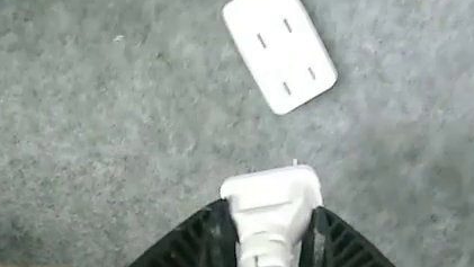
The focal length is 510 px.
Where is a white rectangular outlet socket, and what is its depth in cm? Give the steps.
Position in the image: (278, 46)
Edge pixels: (241, 55), (308, 18)
Span in the image = √((308 − 241)² + (55 − 18)²) = 77 px
True span ≈ 3.2 cm
Depth = focal length × true span / span in the image = 510 × 3.2 / 77 = 21.2 cm
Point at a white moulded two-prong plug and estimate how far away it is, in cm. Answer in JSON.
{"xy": [269, 204], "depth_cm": 13.1}
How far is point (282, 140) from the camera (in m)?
0.24
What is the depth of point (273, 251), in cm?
12.0
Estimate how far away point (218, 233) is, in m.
0.12
